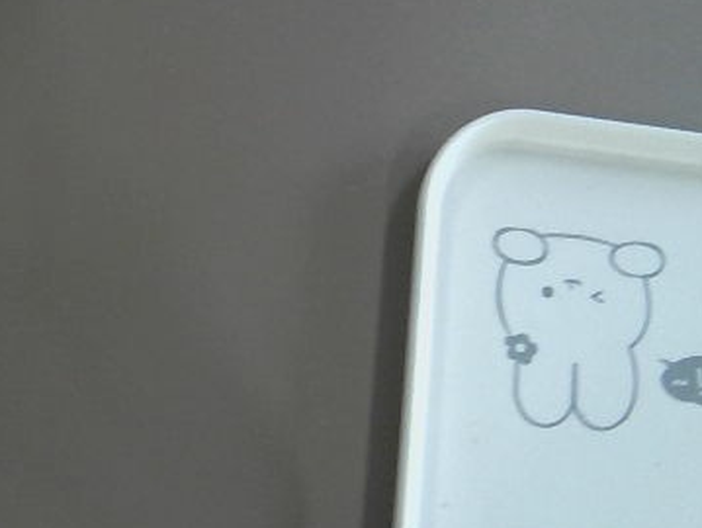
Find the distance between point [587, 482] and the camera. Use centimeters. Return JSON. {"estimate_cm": 29.7}
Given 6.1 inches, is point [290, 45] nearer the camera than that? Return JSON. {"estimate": false}
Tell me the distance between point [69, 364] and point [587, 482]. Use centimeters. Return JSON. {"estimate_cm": 16.6}
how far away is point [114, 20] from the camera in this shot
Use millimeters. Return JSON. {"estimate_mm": 285}
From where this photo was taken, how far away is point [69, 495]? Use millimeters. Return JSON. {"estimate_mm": 256}
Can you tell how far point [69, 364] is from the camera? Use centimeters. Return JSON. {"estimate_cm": 26.3}
